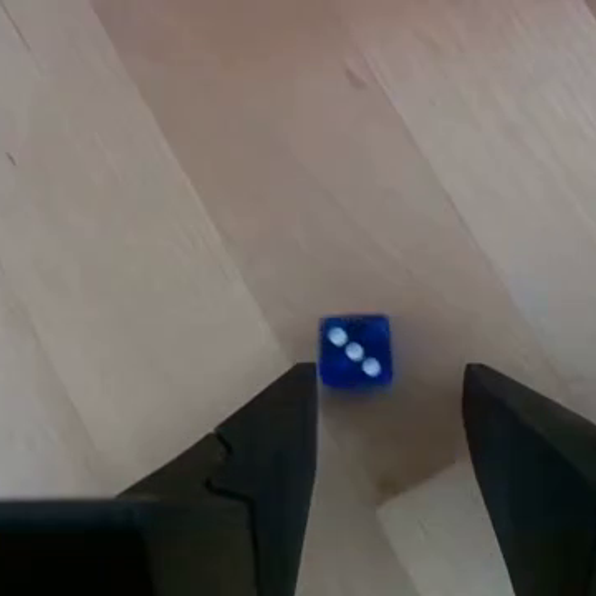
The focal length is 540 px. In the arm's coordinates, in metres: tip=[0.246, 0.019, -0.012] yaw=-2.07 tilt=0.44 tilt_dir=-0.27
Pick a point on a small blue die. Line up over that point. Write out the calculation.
Small blue die: at (353, 351)
Where the gripper would land: (399, 388)
Offset right in the image ≈ -0.009 m
Offset up in the image ≈ 0.008 m
Image right, in the arm's axes = (cos(yaw), sin(yaw)) = (cos(-2.07), sin(-2.07)) = (-0.479, -0.878)
Image up, in the arm's axes = (-sin(yaw), cos(yaw)) = (0.878, -0.479)
Move = offset right · image right + offset up · image up = -0.009 · (-0.479, -0.878) + 0.008 · (0.878, -0.479) = (0.011, 0.004) m
Goal = tip + move = (0.246, 0.019) + (0.011, 0.004) = (0.257, 0.023) m
Length of the move = √(0.011² + 0.004²) = 0.012 m
Lined up to begin with (within 0.02 m)? 0.012 < 0.02, so yes
